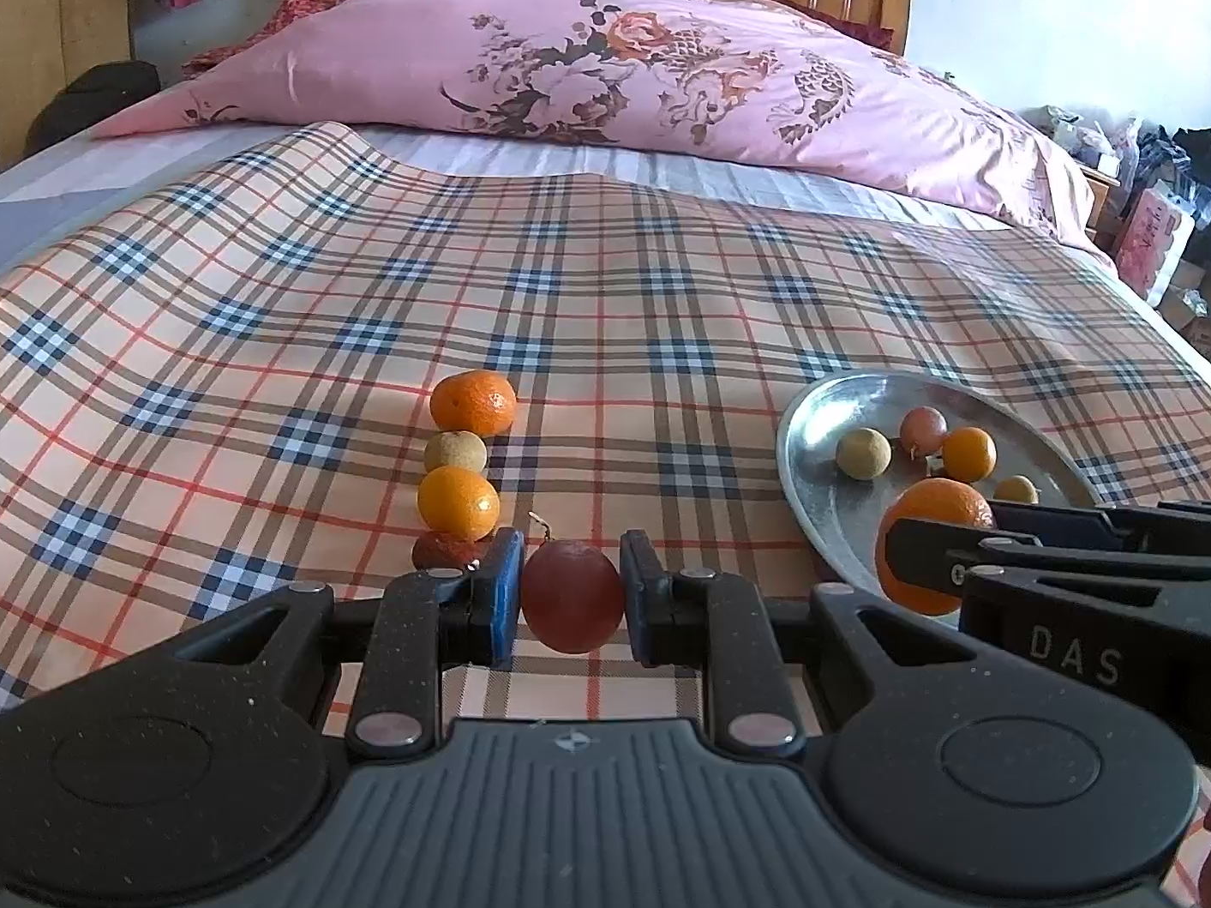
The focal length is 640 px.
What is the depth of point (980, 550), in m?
0.13
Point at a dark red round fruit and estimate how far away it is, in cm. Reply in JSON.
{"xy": [572, 596], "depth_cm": 12.6}
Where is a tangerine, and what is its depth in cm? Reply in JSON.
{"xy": [474, 403], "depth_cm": 30.7}
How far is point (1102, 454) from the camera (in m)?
0.34
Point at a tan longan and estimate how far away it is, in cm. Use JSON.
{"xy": [453, 452], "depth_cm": 29.1}
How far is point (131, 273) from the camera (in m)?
0.36
